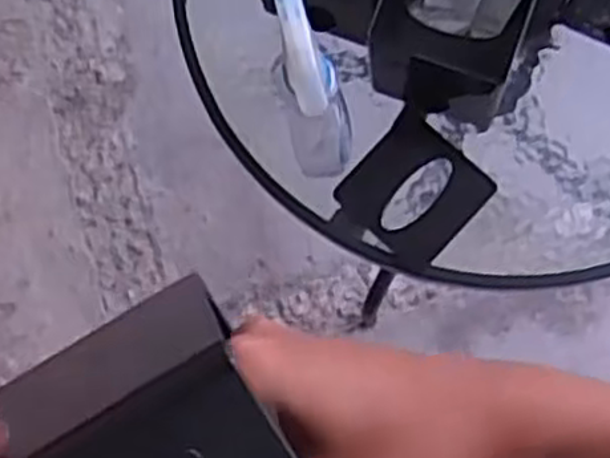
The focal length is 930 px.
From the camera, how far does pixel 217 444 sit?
277 millimetres

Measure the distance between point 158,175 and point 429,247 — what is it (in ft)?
2.79

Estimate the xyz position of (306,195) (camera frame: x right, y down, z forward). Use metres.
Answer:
(0.002, -0.028, 0.795)

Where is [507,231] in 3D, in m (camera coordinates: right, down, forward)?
(0.172, 0.002, 0.783)

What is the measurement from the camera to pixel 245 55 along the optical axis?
2.732 ft

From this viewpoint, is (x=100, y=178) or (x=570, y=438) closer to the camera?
(x=570, y=438)

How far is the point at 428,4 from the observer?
747 millimetres

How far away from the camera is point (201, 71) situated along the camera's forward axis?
827 millimetres

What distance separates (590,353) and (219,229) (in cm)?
62.6

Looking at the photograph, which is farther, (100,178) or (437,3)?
(100,178)

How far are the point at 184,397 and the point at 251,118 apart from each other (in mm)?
558

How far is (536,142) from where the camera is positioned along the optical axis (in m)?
0.79

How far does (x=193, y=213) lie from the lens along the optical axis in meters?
1.53

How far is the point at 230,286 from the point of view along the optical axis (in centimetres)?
149.7

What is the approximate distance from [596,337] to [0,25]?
110.6 centimetres

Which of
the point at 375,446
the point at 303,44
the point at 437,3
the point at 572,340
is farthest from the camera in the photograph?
the point at 572,340

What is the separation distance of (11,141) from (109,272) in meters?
0.27

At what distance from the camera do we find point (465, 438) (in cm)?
31.5

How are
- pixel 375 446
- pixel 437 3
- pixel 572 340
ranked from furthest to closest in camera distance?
1. pixel 572 340
2. pixel 437 3
3. pixel 375 446

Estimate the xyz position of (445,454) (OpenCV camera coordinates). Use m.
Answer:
(0.048, 0.078, 0.314)

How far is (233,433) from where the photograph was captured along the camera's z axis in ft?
0.91

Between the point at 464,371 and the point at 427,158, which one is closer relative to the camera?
the point at 464,371

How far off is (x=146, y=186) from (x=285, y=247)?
0.25 m
